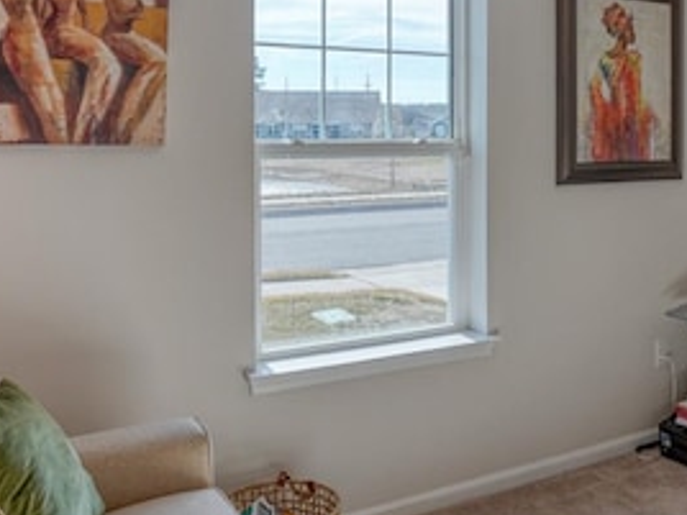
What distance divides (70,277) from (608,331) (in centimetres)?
211

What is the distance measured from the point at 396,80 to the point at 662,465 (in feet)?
6.37

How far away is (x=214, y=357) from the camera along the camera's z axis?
2.79 meters

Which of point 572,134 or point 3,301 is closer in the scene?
point 3,301

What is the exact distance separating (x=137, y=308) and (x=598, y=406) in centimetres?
193

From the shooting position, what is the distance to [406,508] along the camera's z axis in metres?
3.09

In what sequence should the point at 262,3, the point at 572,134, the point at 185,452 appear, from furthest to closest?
the point at 572,134 → the point at 262,3 → the point at 185,452

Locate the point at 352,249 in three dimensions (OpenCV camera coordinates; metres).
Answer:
(0.04, -0.03, 3.02)

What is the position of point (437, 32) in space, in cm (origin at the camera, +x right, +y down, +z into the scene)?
(36, -86, 305)

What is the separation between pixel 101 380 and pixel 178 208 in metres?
0.54

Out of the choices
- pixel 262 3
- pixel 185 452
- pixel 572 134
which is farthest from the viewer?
pixel 572 134

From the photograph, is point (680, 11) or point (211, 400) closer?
point (211, 400)

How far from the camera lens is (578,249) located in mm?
3328

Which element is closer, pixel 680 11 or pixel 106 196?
pixel 106 196

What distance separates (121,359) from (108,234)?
0.38 meters

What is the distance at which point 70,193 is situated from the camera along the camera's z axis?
2.55m

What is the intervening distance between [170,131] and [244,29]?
402 mm

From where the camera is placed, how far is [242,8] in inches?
105

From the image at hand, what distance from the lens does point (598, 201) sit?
11.0 ft

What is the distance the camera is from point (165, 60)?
2565 millimetres

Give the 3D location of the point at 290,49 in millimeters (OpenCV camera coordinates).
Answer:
(-171, -708, 2799)

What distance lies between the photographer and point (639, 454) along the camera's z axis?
3.51 meters

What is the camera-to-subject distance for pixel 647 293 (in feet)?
11.5
